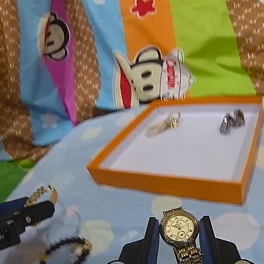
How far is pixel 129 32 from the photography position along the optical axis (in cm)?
56.8

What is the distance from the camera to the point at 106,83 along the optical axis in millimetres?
632

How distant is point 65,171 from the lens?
1.294 ft

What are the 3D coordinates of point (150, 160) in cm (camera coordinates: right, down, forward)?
(2.6, 4.1, 31.8)

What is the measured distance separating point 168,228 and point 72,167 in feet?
1.03

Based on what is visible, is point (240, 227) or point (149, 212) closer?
point (240, 227)

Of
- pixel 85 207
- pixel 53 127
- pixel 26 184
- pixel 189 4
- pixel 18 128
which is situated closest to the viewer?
pixel 85 207

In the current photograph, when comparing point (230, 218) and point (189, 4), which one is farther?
point (189, 4)

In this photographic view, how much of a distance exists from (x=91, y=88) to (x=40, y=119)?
0.685 feet

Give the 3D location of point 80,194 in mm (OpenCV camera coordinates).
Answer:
(-79, 88, 314)

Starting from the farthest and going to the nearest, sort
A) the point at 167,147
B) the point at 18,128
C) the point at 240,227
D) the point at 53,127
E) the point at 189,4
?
the point at 53,127 → the point at 18,128 → the point at 189,4 → the point at 167,147 → the point at 240,227

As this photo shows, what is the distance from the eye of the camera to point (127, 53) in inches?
22.29

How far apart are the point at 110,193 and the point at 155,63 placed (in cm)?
38.6

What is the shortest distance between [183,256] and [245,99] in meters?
0.30

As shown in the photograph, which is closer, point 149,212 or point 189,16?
point 149,212

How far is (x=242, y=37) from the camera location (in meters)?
0.45

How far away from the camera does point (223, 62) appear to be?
1.608 ft

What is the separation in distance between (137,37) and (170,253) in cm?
53.1

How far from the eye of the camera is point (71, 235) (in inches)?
9.72

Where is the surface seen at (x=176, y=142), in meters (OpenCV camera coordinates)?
(0.068, 0.016, 0.334)

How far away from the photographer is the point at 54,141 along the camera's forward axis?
70.9cm

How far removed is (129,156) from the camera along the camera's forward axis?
13.72 inches

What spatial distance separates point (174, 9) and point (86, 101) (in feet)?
1.18
